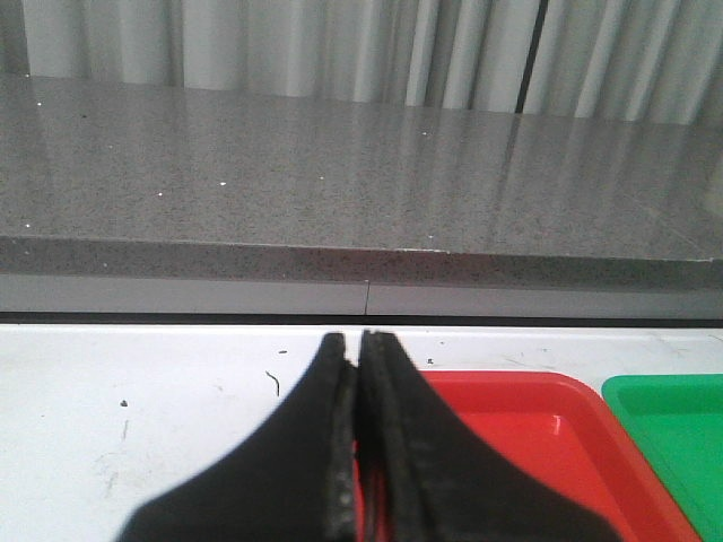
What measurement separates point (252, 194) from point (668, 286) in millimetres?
477

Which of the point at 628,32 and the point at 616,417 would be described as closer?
the point at 616,417

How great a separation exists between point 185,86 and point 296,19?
25.2 centimetres

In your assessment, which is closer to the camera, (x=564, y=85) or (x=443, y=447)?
(x=443, y=447)

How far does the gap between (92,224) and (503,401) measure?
420mm

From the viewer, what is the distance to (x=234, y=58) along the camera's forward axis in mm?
1057

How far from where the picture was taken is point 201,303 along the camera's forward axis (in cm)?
57.1

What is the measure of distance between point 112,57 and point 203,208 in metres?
0.614

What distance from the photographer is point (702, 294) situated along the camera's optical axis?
2.081 ft

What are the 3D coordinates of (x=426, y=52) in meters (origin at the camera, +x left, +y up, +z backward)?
(-0.120, 0.364, -1.047)

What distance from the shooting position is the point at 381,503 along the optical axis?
0.274ft

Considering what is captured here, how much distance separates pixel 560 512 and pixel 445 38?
108.9 centimetres

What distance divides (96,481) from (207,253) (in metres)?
0.215

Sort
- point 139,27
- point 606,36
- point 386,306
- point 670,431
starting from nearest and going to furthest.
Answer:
point 670,431
point 386,306
point 139,27
point 606,36

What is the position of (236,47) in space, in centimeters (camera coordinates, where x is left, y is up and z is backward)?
(23.7, 37.3, -105.0)

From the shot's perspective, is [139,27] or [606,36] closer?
[139,27]

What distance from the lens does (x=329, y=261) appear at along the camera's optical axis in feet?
1.821

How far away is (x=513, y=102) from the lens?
3.690 feet

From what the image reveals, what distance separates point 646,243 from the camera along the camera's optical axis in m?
0.631

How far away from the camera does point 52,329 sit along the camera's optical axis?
54.4cm

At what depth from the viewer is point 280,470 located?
0.227ft

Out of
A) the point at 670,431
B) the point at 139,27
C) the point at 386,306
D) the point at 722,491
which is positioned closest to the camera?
the point at 722,491

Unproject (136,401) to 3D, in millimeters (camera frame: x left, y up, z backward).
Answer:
(191, -131, -470)
